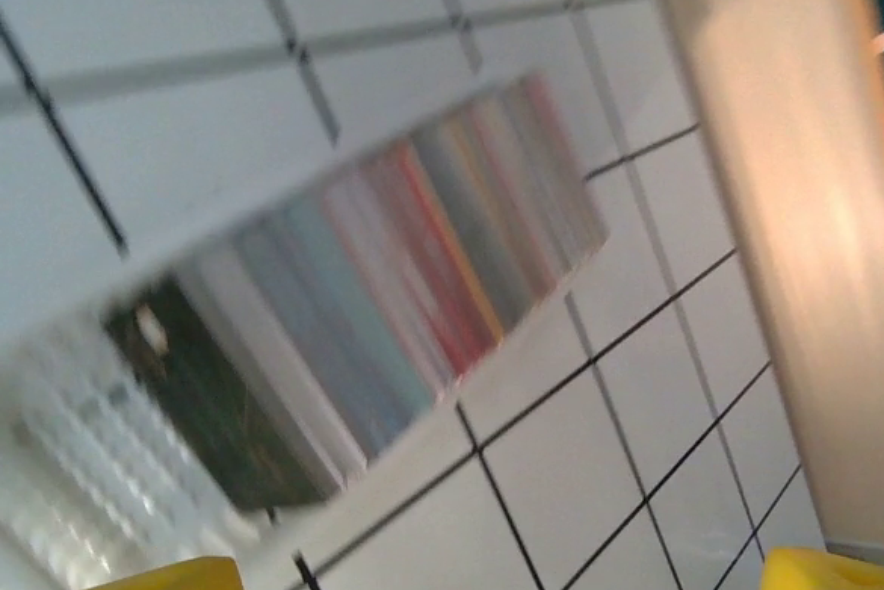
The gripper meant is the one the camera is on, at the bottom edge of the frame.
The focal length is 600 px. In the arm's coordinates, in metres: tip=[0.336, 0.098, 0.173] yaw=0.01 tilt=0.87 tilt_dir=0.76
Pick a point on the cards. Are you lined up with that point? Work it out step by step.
Cards: pixel (410, 282)
Spot straight below the gripper: (202, 491)
Gap right in the image ~ 0.054 m
Gap up in the image ~ 0.073 m
Image right, in the arm's axes = (cos(yaw), sin(yaw)) = (cos(0.01), sin(0.01)) = (1.000, 0.010)
Image up, in the arm's axes = (-sin(yaw), cos(yaw)) = (-0.010, 1.000)
Move = gap right * image right + gap up * image up = 0.054 * (1.000, 0.010) + 0.073 * (-0.010, 1.000) = (0.053, 0.074) m
New position = tip + move = (0.336, 0.098) + (0.053, 0.074) = (0.389, 0.172) m
Distance to move = sqrt(0.053**2 + 0.074**2) = 0.091 m
Lined up (within 0.02 m)? 0.091 >= 0.02, so no
